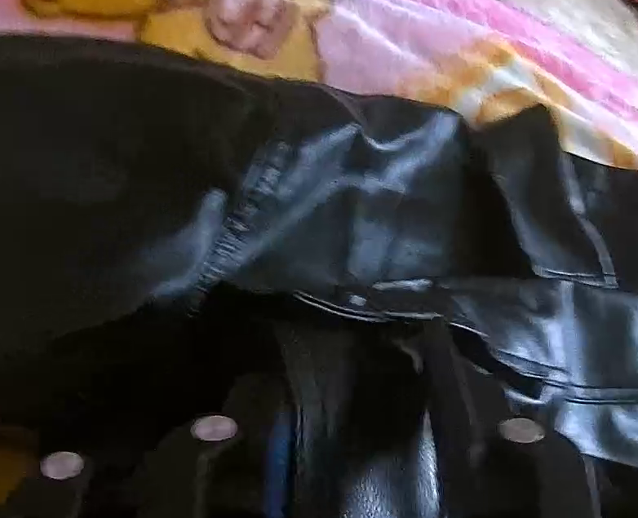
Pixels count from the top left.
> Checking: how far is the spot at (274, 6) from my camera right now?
30.1 cm
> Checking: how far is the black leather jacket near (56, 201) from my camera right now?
14.5 cm
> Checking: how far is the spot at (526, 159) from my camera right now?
26.9 cm
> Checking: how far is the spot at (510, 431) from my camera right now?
7.9 cm
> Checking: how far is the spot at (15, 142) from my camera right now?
15.0 cm
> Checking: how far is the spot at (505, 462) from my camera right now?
7.5 cm
